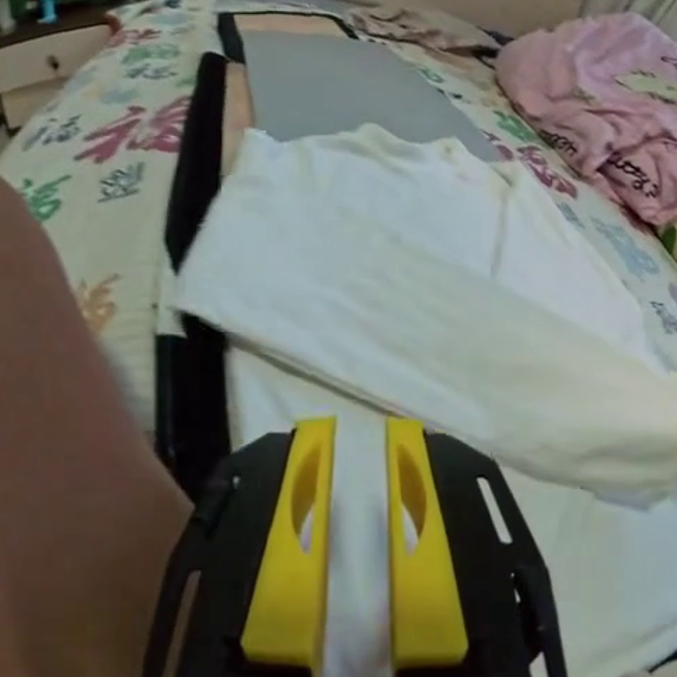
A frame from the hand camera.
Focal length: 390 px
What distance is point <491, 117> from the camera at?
I'd say 83.2 cm.
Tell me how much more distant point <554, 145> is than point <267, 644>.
Estimated 76.4 cm.
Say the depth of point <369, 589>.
About 22.0 cm from the camera.
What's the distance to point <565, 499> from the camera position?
The depth is 28.5 cm.
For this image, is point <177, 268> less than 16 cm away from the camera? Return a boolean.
false
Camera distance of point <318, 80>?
Close to 72.5 cm.
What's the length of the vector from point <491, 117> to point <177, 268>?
They're about 84.2 cm apart.
